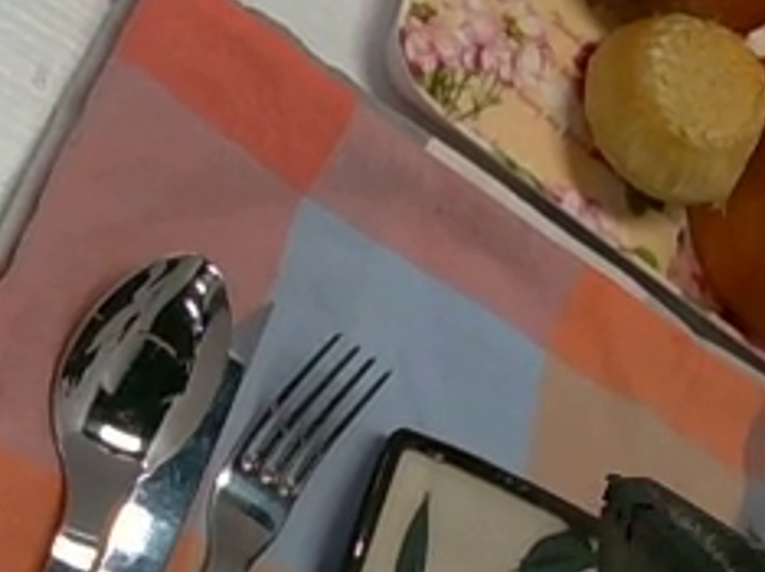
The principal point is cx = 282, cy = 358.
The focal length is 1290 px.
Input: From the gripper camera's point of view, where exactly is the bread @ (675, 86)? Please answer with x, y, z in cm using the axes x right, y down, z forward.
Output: (12.9, -8.9, 42.1)
